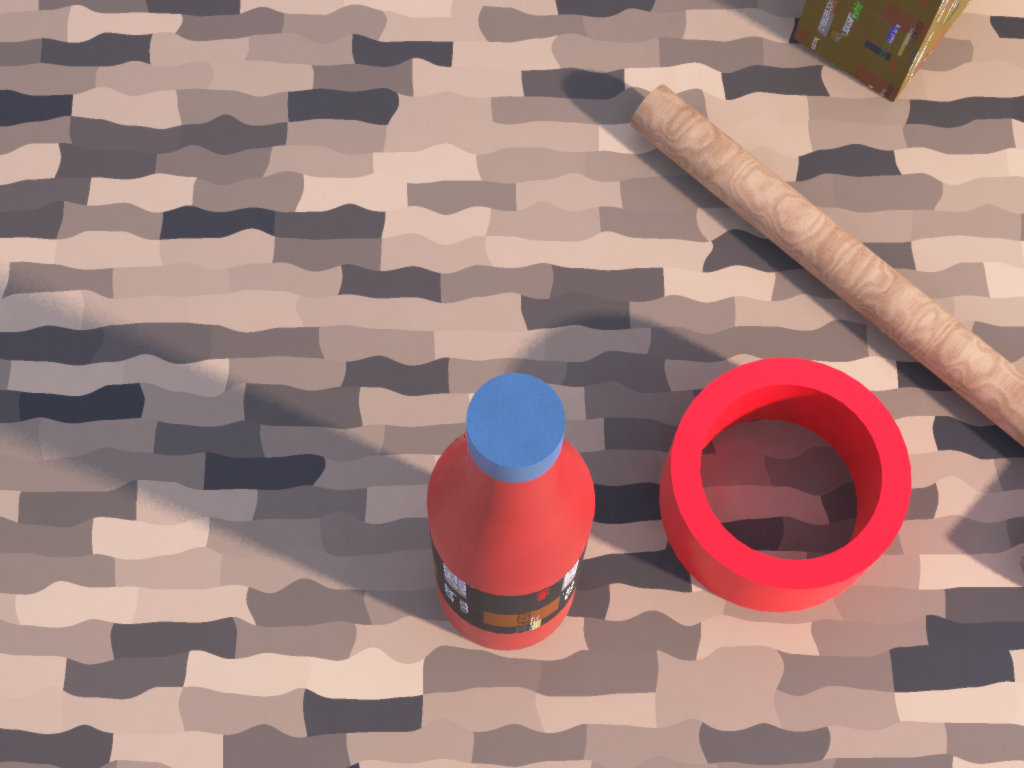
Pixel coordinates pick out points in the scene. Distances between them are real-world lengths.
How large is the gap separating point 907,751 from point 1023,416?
0.154 metres

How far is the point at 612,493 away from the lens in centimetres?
72.6

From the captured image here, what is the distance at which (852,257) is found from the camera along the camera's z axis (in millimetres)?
737

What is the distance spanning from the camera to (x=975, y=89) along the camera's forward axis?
31.31 inches

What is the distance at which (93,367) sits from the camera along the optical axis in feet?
2.432

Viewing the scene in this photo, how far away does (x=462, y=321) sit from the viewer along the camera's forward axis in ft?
2.465

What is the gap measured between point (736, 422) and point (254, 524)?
21.9 cm

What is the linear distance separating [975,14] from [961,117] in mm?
58

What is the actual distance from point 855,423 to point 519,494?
0.229 m

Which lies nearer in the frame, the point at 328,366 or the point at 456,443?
the point at 456,443

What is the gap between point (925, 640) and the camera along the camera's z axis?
0.707 meters

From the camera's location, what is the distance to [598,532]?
72.0cm

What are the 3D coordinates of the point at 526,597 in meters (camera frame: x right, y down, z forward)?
(0.005, 0.078, 0.598)

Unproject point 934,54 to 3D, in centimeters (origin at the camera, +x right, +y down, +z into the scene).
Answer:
(20.7, -16.1, 80.1)

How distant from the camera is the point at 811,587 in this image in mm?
665

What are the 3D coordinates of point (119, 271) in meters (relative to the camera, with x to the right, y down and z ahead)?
(-0.182, -0.052, 0.757)

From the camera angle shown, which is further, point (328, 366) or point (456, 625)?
point (328, 366)

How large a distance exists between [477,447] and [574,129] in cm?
32.8

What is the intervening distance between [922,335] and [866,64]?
0.141 m

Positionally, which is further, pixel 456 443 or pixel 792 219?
pixel 792 219

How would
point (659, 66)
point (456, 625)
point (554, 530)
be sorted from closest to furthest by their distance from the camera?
point (554, 530), point (456, 625), point (659, 66)

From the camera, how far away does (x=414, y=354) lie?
74.6cm

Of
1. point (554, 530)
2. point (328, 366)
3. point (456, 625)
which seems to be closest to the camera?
point (554, 530)
